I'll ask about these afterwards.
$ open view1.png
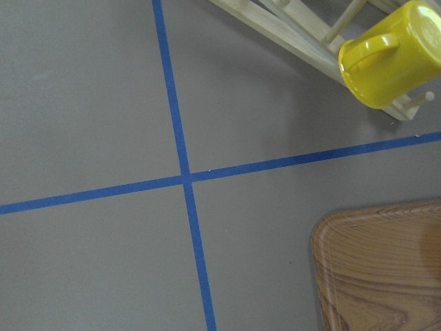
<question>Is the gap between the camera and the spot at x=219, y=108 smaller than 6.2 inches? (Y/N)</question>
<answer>N</answer>
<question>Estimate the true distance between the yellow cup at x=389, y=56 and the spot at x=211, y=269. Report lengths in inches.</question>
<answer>Somewhere around 10.6 inches.</answer>
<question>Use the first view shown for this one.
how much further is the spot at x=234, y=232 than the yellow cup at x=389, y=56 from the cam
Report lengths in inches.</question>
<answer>By about 3.6 inches.</answer>
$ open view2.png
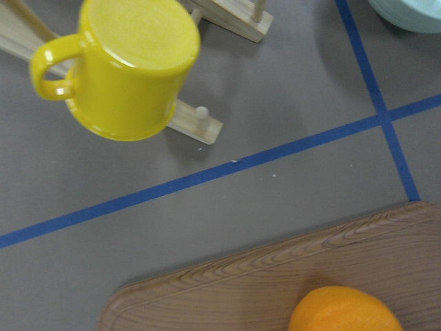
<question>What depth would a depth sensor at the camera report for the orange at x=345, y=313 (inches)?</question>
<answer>Approximately 8.0 inches.</answer>
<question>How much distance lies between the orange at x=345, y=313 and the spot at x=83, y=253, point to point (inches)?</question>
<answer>approx 8.0 inches</answer>
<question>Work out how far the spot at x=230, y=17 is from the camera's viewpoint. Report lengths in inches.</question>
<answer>About 10.5 inches.</answer>
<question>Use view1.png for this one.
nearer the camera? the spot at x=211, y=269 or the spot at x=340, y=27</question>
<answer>The spot at x=340, y=27 is nearer.</answer>
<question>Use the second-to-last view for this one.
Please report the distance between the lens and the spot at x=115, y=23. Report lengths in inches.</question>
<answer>Its depth is about 14.4 inches.</answer>
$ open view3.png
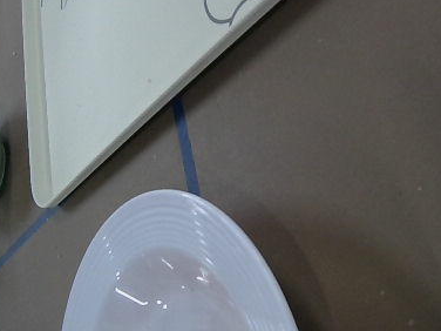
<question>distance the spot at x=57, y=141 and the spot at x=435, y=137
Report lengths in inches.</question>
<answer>They're about 14.0 inches apart.</answer>
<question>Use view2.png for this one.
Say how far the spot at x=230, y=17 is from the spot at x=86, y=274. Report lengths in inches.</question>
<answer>Somewhere around 9.6 inches.</answer>
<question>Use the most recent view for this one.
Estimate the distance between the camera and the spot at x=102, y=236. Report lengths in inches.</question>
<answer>The spot at x=102, y=236 sits about 12.5 inches away.</answer>
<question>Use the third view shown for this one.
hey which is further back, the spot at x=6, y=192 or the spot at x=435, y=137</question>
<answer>The spot at x=6, y=192 is further away.</answer>
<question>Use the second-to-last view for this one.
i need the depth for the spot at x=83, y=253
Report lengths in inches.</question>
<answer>The camera is 10.4 inches from the spot at x=83, y=253.</answer>
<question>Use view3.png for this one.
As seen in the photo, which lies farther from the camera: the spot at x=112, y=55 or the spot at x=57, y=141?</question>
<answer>The farther one is the spot at x=57, y=141.</answer>
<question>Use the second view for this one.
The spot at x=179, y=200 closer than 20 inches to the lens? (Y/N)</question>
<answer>Y</answer>
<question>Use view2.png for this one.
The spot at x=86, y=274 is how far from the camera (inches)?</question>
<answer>The depth is 10.3 inches.</answer>
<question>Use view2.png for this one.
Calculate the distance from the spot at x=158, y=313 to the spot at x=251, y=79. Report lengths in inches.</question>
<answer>My estimate is 8.2 inches.</answer>
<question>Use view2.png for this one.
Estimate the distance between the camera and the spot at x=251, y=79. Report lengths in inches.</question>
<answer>It's roughly 11.2 inches from the lens.</answer>
